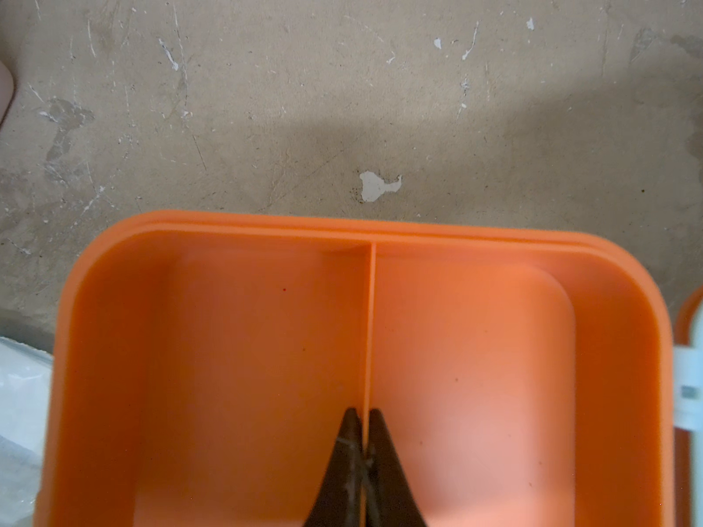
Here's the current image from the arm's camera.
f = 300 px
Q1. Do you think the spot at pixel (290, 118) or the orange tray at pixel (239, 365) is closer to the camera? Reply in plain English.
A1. In this photo, of the spot at pixel (290, 118) and the orange tray at pixel (239, 365), the one closer to the camera is the orange tray at pixel (239, 365).

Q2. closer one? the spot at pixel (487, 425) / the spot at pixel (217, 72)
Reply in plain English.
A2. Looking at the spot at pixel (487, 425) and the spot at pixel (217, 72), what sits nearer the lens is the spot at pixel (487, 425).

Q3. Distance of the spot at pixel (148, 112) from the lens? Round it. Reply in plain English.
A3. Seen from the camera, the spot at pixel (148, 112) lies at a depth of 22cm.

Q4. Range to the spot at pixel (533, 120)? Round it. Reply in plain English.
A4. In camera coordinates, the spot at pixel (533, 120) has a depth of 21cm.

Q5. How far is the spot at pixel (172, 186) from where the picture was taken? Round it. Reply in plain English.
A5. The distance from the camera to the spot at pixel (172, 186) comes out to 21cm.

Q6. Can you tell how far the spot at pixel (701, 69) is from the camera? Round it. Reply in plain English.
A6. In this image, the depth of the spot at pixel (701, 69) is roughly 21cm.

